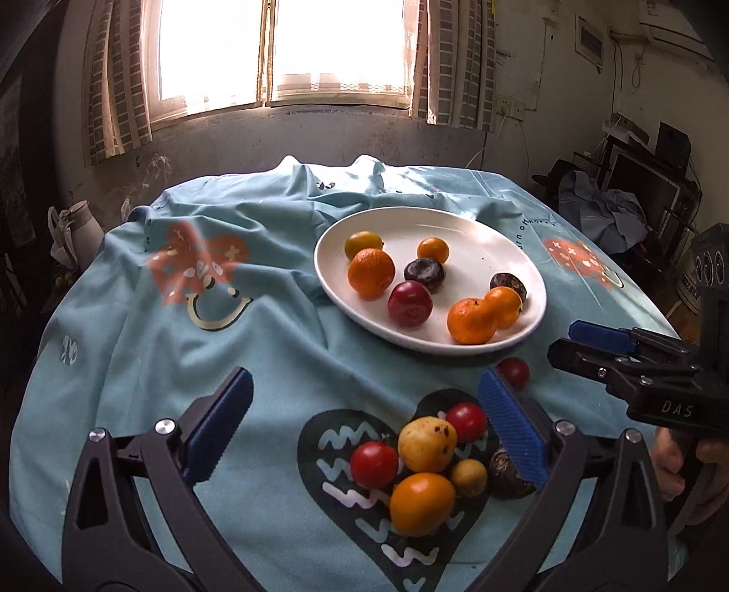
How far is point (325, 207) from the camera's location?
1.262 feet

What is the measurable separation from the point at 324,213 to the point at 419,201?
0.495ft

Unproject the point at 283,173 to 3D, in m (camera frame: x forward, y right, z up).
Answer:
(0.535, -0.171, 0.242)

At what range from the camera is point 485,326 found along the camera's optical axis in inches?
8.40

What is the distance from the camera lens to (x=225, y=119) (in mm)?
803

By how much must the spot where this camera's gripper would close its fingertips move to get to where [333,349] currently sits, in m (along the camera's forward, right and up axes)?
(0.097, -0.025, -0.015)

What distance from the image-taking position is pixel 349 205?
40.1 centimetres

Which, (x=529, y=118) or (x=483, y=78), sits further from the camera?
(x=529, y=118)

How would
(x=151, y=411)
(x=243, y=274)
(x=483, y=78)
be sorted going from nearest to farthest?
(x=151, y=411) → (x=243, y=274) → (x=483, y=78)

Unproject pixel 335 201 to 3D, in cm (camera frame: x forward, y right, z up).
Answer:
(41.1, -4.5, 13.3)

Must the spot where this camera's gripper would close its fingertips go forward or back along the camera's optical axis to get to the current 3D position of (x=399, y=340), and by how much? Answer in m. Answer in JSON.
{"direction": "forward", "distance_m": 0.073}

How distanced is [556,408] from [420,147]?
109.0cm

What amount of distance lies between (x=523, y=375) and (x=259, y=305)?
0.242 metres

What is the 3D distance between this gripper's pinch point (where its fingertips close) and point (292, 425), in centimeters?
8.8

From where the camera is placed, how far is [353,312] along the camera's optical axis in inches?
8.51

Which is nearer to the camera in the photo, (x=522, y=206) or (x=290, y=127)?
(x=522, y=206)

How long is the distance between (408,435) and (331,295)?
127 mm

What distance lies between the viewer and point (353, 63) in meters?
0.778

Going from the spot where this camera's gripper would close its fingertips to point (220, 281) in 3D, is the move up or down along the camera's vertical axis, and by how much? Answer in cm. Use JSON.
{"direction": "up", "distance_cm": 4.2}

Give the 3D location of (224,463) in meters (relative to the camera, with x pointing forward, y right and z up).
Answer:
(0.146, -0.095, -0.119)

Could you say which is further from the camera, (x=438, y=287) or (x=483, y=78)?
(x=483, y=78)

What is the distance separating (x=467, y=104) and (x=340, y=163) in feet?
1.763

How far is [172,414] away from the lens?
0.525 feet

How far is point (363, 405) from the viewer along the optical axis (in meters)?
0.185

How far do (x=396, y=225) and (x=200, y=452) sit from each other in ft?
1.165

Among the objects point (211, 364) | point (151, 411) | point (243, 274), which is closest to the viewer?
point (151, 411)

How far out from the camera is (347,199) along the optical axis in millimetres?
405
